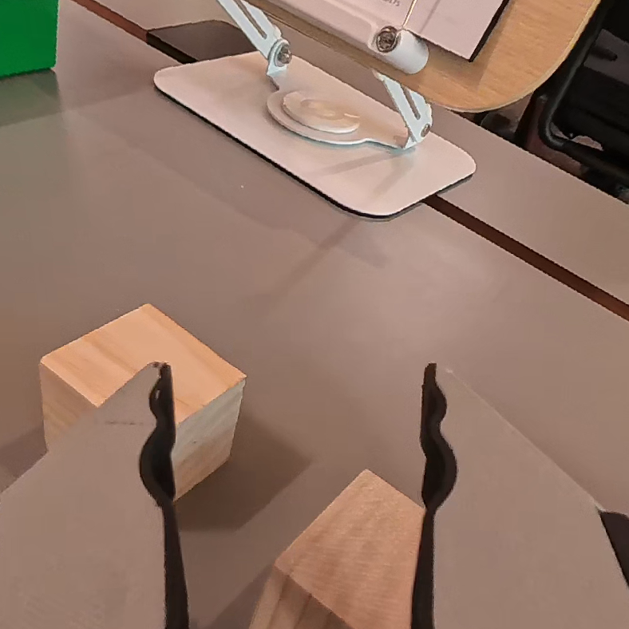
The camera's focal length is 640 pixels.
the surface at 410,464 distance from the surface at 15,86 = 37.9 centimetres.
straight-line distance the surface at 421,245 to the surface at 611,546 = 36.4 centimetres.
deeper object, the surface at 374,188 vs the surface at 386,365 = The surface at 374,188.
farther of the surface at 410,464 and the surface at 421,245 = The surface at 421,245.
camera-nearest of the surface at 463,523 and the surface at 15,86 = The surface at 463,523.
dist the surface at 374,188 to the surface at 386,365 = 17.7 centimetres.
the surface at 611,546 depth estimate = 8.3 centimetres.
